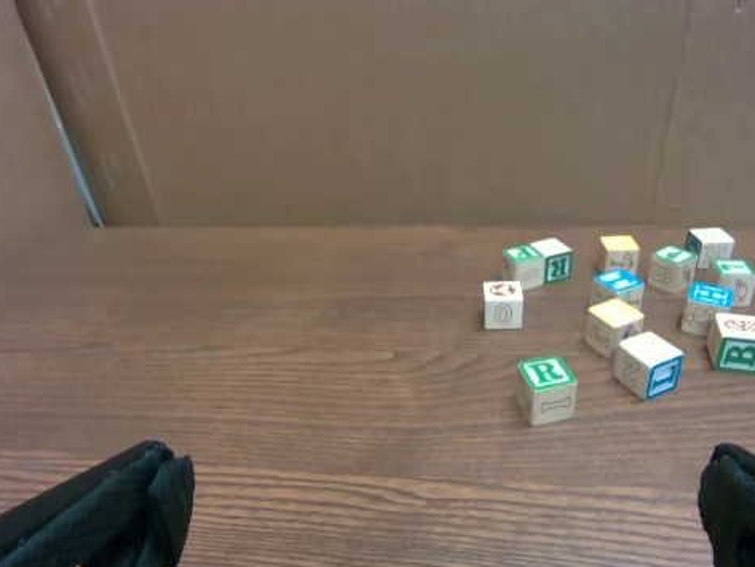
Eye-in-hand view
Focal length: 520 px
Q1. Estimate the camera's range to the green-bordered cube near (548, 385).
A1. Approximately 12.5 inches.

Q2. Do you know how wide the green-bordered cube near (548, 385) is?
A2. Approximately 1.6 inches.

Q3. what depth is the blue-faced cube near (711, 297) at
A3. Approximately 15.5 inches.

